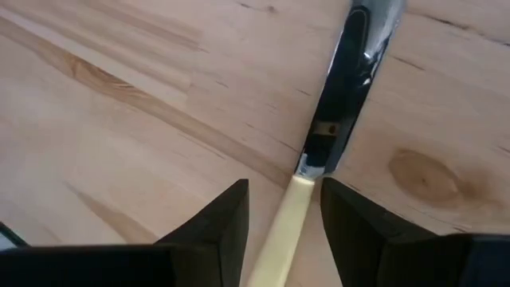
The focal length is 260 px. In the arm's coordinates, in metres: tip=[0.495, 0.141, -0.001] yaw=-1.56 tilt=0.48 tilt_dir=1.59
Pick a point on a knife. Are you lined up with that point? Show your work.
Knife: pixel (339, 104)
Spot straight below the gripper: (283, 187)
Error right in the picture ≈ 0.019 m
Error up in the picture ≈ 0.038 m
Picture right, in the arm's axes = (cos(yaw), sin(yaw)) = (cos(-1.56), sin(-1.56)) = (0.011, -1.000)
Picture up, in the arm's axes = (-sin(yaw), cos(yaw)) = (1.000, 0.011)
Move = error right * picture right + error up * picture up = 0.019 * (0.011, -1.000) + 0.038 * (1.000, 0.011) = (0.038, -0.019) m
New position = tip + move = (0.495, 0.141) + (0.038, -0.019) = (0.533, 0.122) m
Distance to move = sqrt(0.038^2 + (-0.019)^2) = 0.042 m
Lined up (within 0.02 m)? 0.042 >= 0.02, so no
